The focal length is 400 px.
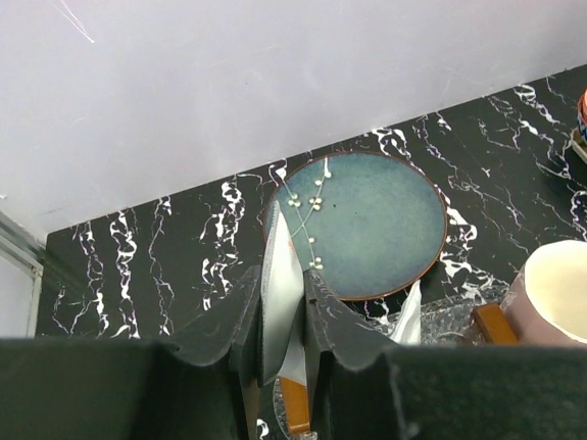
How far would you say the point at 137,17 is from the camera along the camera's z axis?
0.382m

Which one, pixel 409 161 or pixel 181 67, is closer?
pixel 181 67

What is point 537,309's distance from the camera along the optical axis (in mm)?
286

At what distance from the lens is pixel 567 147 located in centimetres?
51.3

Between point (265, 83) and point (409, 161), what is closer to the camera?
point (265, 83)

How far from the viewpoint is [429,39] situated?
1.613 feet

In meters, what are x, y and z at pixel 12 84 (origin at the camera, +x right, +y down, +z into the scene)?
(-0.284, -0.137, 0.396)

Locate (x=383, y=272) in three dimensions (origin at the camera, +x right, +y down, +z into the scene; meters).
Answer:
(0.098, 0.057, 0.436)

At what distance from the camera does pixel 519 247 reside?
44.2cm

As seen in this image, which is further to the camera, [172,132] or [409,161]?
[409,161]

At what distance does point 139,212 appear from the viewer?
1.841 ft

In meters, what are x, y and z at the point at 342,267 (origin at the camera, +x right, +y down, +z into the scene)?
(0.055, 0.054, 0.449)

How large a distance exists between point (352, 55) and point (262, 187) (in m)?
0.203

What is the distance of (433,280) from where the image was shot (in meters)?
0.436

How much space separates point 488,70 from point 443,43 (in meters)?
0.101

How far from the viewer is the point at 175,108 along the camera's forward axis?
0.468m

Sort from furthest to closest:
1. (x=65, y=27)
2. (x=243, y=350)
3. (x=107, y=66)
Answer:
1. (x=107, y=66)
2. (x=65, y=27)
3. (x=243, y=350)

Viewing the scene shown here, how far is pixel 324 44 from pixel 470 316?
32.9 centimetres

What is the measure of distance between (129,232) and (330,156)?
293 mm

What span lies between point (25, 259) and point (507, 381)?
0.642m

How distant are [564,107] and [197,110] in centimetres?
49.8

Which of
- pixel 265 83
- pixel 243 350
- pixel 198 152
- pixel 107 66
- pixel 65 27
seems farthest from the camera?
pixel 198 152

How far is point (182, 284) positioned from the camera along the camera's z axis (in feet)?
1.577
